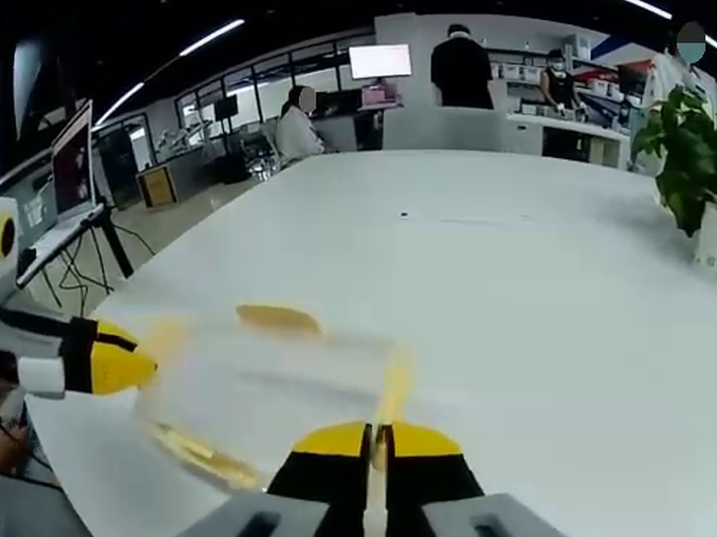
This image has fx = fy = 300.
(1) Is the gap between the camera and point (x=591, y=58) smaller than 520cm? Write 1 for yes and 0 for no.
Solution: 1
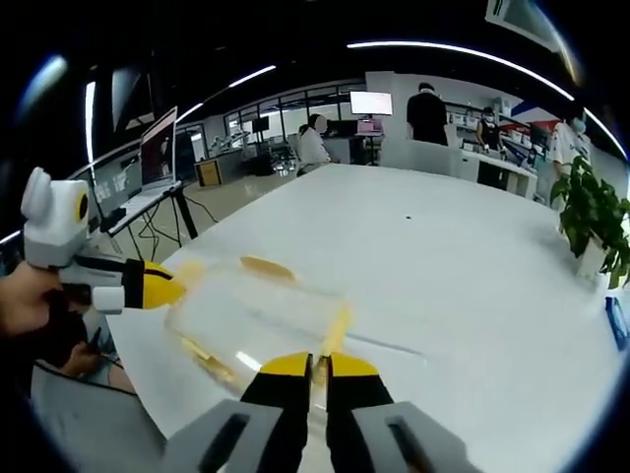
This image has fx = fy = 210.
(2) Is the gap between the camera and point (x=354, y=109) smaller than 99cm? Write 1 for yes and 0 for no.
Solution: 0
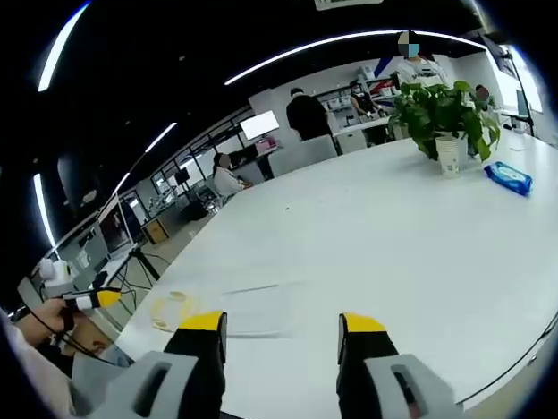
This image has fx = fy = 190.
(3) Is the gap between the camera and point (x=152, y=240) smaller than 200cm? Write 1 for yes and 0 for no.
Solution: 0
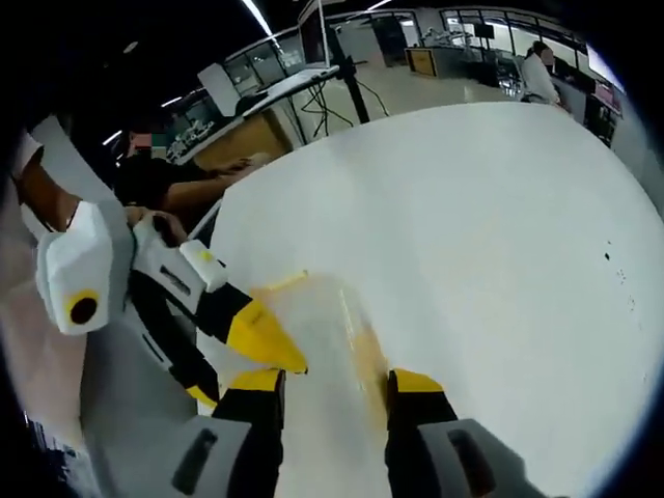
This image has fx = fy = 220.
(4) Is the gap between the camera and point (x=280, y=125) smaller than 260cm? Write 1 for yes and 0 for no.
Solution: 1
